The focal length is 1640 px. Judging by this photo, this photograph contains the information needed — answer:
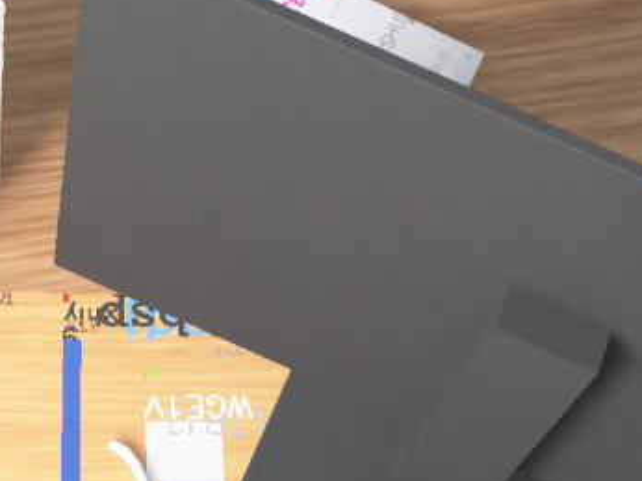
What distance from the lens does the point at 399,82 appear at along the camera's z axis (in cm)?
70.5

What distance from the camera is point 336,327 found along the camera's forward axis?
3.011ft

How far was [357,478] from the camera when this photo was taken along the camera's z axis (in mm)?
1037

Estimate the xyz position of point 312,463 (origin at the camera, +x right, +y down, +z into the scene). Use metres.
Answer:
(-0.005, 0.139, 1.036)

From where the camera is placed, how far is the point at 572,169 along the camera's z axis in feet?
2.33

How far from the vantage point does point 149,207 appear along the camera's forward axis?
0.88m

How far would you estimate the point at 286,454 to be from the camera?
103.5 centimetres

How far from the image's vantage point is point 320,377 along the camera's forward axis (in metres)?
0.98

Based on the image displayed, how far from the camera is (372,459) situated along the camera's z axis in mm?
1044

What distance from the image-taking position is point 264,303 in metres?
0.93
